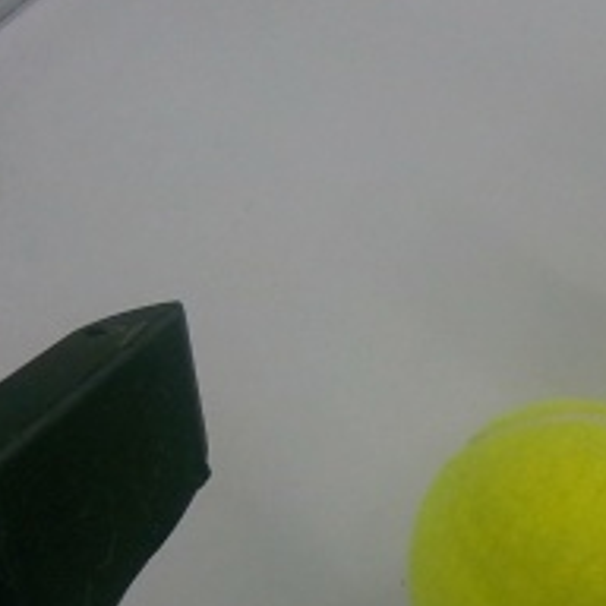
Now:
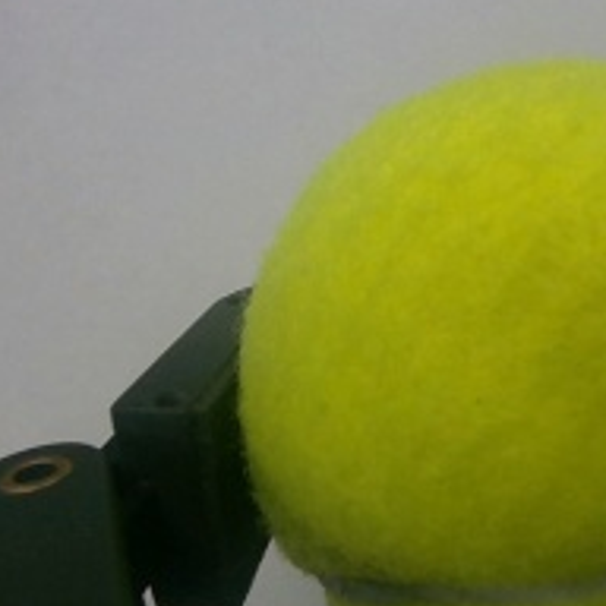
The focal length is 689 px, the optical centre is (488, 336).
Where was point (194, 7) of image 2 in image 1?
[189, 173]
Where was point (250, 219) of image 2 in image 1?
[236, 360]
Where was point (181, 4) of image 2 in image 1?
[178, 170]
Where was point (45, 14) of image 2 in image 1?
[64, 175]
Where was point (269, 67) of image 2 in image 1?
[252, 228]
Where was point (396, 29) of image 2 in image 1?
[354, 198]
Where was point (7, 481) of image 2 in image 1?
on the gripper
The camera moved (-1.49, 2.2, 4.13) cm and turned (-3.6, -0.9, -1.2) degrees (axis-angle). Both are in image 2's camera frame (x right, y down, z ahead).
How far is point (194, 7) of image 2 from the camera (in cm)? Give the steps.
Same point in image 1: (189, 173)
Lens distortion: small
Corrected for the turn = (189, 173) rotated by (3.6, 0.9, 1.2) degrees = (201, 122)
Shift in y = 122 − 7 = 115 px
Pixels from centre = 122 − 336 = -214 px
Depth = (focal length × move down − pixels from centre × move ahead) ÷ shift = (689 × 2.2 − (-214) × 4.13) ÷ 115 = (1515.8 − (-883.82)) ÷ 115 = 2399.62 ÷ 115 = 20.9 cm
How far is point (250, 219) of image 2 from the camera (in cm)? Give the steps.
Same point in image 1: (236, 360)
Lens distortion: small
Corrected for the turn = (236, 360) rotated by (3.6, 0.9, 1.2) degrees = (248, 312)
Shift in y = 312 − 219 = 93 px
Pixels from centre = 312 − 336 = -24 px
Depth = (focal length × move down − pixels from centre × move ahead) ÷ shift = (689 × 2.2 − (-24) × 4.13) ÷ 93 = (1515.8 − (-99.12)) ÷ 93 = 1614.92 ÷ 93 = 17.4 cm
